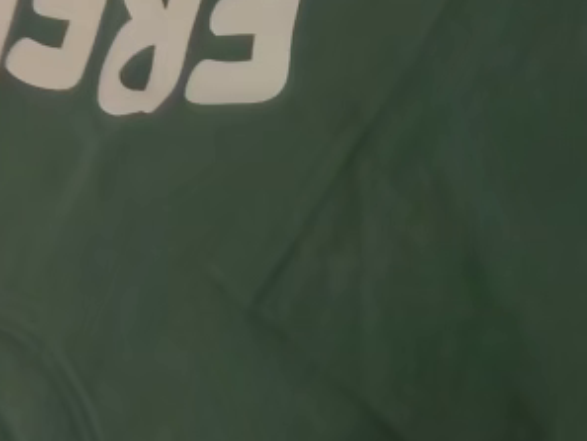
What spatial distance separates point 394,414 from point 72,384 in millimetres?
105

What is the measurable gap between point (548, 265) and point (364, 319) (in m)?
0.048

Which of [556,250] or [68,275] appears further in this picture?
[68,275]

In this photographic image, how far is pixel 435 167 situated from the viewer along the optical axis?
276 mm

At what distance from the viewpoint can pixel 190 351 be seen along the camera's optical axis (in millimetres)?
307

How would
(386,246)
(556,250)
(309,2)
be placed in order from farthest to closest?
(309,2) → (386,246) → (556,250)

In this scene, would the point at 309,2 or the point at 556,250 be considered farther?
the point at 309,2

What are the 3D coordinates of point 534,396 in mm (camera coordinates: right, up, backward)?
(50, -36, -242)

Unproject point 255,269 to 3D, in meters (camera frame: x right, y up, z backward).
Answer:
(-0.009, -0.012, -0.301)

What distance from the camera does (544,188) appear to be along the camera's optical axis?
10.06 inches

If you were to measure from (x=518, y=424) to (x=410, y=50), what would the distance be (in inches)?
3.85

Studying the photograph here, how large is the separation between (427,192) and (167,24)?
0.360 feet

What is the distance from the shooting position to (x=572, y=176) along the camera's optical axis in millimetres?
252

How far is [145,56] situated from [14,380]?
9.8 cm

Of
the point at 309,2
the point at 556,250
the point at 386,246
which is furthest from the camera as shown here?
the point at 309,2

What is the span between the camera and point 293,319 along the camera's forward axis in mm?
289

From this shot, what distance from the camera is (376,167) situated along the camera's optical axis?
0.287 meters

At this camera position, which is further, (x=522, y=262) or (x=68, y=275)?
(x=68, y=275)

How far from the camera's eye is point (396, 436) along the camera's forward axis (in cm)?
26.1

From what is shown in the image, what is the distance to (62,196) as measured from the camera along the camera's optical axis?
1.166ft

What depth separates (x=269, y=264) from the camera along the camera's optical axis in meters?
0.299

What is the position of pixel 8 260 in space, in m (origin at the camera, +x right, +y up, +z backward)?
(-0.082, -0.012, -0.362)
